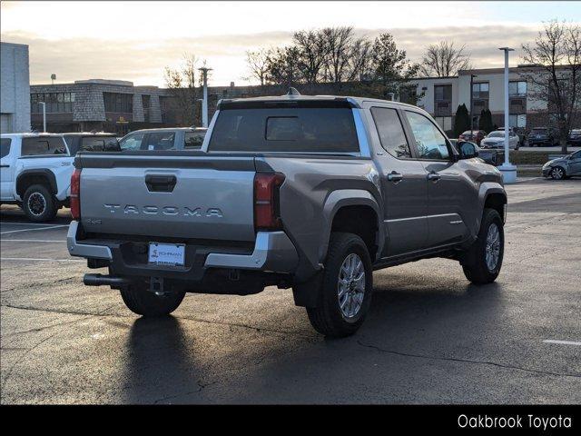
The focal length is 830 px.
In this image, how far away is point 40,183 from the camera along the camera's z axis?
18.6 meters

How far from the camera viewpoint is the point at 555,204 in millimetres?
20812

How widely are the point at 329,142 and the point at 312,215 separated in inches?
61.3

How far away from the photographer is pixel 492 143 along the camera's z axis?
57938 mm

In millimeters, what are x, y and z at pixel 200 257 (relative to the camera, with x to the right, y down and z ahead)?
(-685, 300, 6273)

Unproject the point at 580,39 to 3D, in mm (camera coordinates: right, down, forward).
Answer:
(16407, -10091, 46781)

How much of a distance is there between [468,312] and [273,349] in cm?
226

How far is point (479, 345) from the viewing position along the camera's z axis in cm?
671

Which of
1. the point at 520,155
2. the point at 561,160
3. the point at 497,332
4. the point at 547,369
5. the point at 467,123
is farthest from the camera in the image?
the point at 467,123

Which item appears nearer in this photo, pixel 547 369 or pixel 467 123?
pixel 547 369

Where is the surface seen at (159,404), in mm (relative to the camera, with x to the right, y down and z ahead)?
(-867, 1233, 5465)

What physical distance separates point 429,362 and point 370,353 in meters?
0.52

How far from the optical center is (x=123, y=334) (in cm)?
748

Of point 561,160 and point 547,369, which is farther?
point 561,160

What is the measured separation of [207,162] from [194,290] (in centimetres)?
101

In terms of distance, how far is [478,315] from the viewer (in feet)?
25.8

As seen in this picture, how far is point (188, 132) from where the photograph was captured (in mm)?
18641

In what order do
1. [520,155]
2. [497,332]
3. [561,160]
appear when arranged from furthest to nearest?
[520,155]
[561,160]
[497,332]

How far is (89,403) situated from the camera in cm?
554

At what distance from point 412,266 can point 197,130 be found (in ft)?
29.4

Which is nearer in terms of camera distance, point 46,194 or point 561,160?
point 46,194

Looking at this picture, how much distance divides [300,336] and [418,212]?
1860 mm

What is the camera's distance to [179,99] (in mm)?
65750
